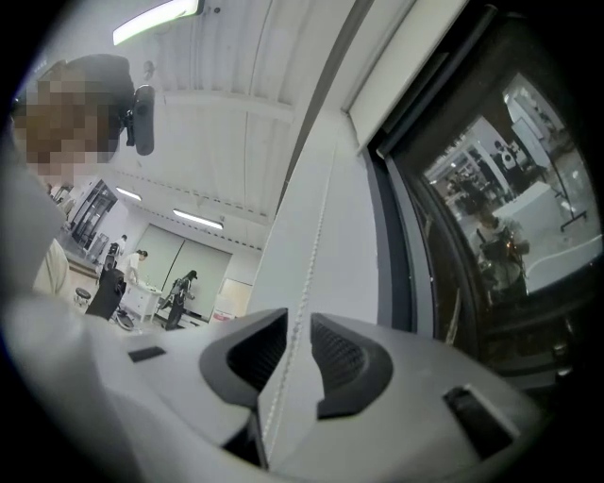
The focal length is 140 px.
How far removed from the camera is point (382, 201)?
1.081ft

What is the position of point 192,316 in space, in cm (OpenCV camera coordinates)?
(-262.4, 184.7, 268.8)

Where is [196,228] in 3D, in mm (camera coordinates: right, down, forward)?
(-2989, -314, 3504)

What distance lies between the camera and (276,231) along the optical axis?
0.239 m

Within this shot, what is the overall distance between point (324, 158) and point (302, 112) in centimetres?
84.2

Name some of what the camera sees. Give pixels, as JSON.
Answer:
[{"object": "chain", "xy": [303, 302]}]

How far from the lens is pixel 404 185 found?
31.4 centimetres

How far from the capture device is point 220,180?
1897mm

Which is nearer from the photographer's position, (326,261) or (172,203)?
(326,261)

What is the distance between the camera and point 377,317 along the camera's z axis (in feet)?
0.747

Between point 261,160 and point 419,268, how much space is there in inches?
69.99

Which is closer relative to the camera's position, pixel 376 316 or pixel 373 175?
pixel 376 316

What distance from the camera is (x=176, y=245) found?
3257mm

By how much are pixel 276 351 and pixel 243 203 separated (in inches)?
99.42

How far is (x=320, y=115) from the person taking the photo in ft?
1.936

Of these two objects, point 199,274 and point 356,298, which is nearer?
point 356,298

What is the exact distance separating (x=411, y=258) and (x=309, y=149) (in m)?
0.398

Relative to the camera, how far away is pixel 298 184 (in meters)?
0.306
